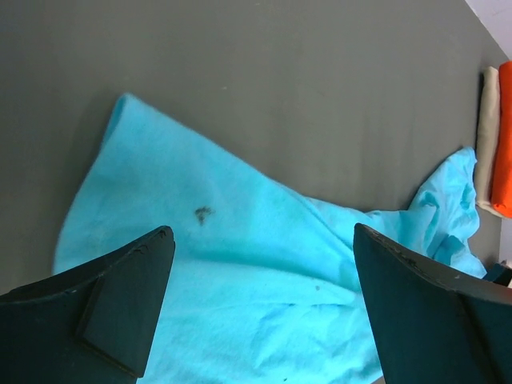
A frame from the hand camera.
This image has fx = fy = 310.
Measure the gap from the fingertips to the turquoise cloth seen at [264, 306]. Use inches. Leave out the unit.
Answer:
4.1
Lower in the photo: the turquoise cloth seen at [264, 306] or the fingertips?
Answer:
the turquoise cloth seen at [264, 306]
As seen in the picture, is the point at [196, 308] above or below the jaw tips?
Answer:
below
